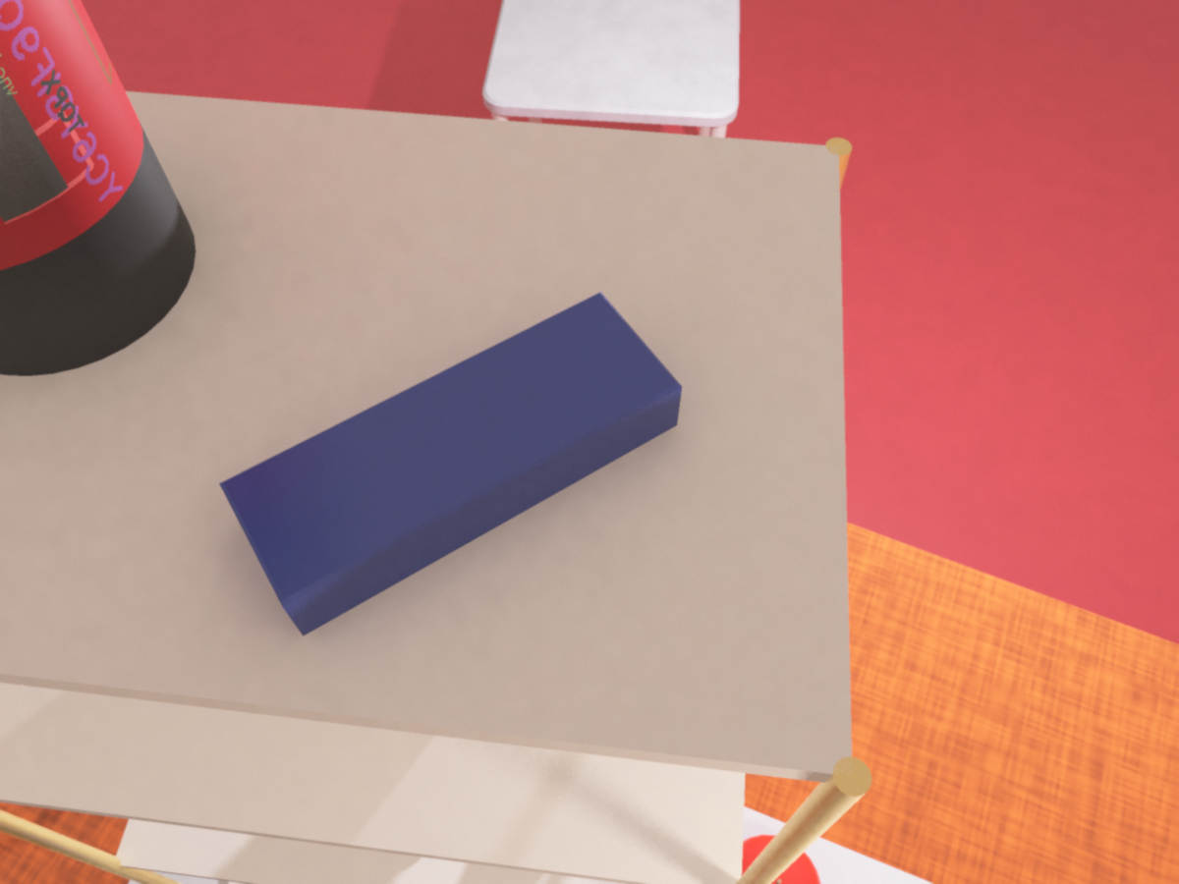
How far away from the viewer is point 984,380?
190.8 cm

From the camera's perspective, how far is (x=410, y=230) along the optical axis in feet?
0.965

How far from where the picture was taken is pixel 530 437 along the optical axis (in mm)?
232

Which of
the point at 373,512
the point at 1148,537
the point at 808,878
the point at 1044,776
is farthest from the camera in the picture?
the point at 1148,537

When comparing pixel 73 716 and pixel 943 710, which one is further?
pixel 943 710

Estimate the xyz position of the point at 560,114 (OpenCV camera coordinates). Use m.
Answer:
(-0.049, -0.559, 1.663)

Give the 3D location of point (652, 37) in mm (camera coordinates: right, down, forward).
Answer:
(114, -725, 1748)

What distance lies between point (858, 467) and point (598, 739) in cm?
166.8

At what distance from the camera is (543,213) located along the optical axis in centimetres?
29.8

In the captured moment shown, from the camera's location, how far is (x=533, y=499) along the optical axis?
0.240 meters

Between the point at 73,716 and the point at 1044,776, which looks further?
the point at 1044,776

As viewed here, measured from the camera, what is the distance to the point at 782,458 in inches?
9.88

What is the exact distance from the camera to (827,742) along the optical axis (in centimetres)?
21.3

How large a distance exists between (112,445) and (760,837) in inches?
22.85

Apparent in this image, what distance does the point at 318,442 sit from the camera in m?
0.231

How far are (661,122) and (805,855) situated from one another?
1281mm

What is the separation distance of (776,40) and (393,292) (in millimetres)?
2455
